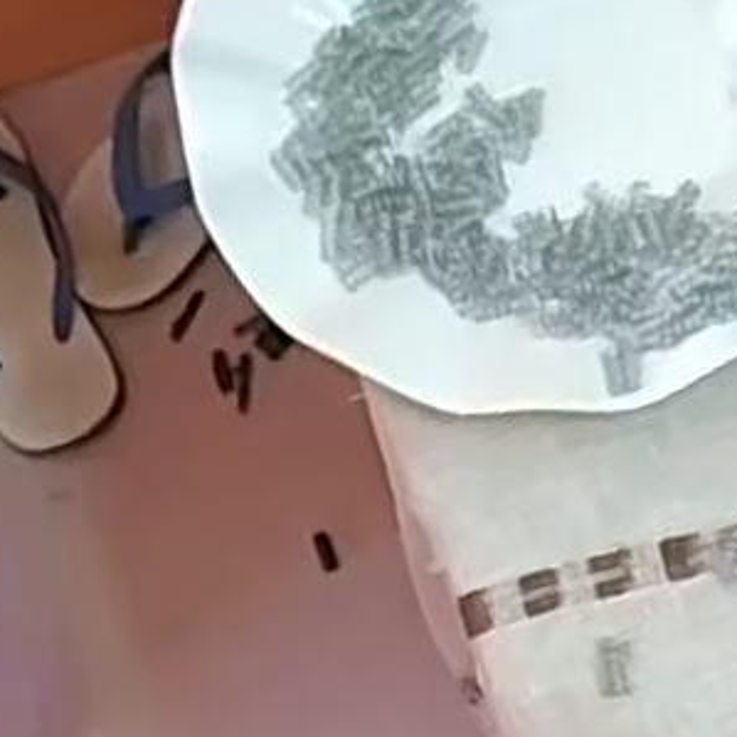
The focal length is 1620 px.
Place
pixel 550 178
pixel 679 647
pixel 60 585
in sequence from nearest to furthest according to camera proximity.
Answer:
pixel 679 647, pixel 550 178, pixel 60 585

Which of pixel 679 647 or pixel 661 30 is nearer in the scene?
pixel 679 647

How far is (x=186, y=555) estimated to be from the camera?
3.180 feet

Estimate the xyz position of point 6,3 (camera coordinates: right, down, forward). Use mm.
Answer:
(-232, -235, 1094)

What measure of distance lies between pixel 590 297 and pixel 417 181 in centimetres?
5.7

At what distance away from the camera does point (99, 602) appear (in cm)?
94.7

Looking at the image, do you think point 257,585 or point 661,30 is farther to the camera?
point 257,585

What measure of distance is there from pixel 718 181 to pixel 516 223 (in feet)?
0.179

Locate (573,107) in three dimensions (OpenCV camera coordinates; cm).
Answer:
(5.6, -7.1, 44.2)

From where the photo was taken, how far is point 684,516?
40.2cm

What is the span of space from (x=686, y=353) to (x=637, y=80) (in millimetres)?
90

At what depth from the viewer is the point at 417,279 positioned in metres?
0.420

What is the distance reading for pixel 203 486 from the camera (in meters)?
0.978

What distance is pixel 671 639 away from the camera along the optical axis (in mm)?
390

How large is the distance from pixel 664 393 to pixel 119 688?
613 mm

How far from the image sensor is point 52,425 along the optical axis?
947 millimetres

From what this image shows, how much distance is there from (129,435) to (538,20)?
1.861 feet

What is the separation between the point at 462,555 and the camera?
405mm

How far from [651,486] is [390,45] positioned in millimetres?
142

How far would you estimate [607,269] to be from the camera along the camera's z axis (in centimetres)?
41.2

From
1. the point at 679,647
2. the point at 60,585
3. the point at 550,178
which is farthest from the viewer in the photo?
the point at 60,585

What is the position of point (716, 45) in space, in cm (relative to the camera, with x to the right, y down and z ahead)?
(9.5, -8.8, 44.0)
